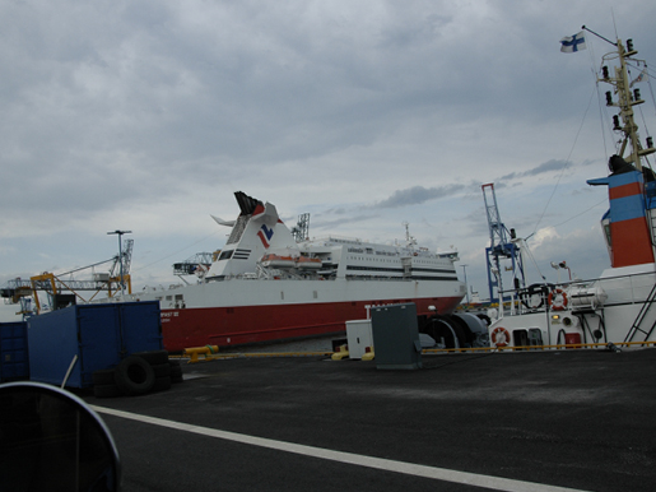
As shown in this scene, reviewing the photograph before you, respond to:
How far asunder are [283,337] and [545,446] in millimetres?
28487

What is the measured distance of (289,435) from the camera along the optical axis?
18.8 ft

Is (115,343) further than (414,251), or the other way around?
(414,251)

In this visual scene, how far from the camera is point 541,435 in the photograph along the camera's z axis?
16.2 feet

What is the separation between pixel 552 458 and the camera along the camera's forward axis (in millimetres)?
4261

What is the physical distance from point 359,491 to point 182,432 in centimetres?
331

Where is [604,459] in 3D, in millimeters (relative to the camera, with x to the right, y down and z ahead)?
(2277, 1762, 4139)

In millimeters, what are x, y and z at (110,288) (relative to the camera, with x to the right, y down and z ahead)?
(-22466, 4414, 49623)

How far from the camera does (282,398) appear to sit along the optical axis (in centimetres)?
840

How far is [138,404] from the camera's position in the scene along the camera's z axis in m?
9.15

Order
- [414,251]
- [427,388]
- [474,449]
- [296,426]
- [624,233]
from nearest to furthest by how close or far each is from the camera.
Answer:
[474,449] → [296,426] → [427,388] → [624,233] → [414,251]

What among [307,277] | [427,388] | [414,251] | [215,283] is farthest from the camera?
[414,251]

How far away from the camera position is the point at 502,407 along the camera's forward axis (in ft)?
20.4

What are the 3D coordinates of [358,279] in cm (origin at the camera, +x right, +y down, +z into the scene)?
(248, 278, 4032)

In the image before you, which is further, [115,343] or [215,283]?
[215,283]

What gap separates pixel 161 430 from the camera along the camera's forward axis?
6541mm

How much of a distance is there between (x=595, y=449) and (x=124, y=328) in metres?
10.5

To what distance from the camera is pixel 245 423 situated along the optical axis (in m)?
6.55

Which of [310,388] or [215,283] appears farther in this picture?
[215,283]

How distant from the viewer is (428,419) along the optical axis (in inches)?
233

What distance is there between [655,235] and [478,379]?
780 cm

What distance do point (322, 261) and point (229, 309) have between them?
440 inches

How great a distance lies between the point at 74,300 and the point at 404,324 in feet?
114
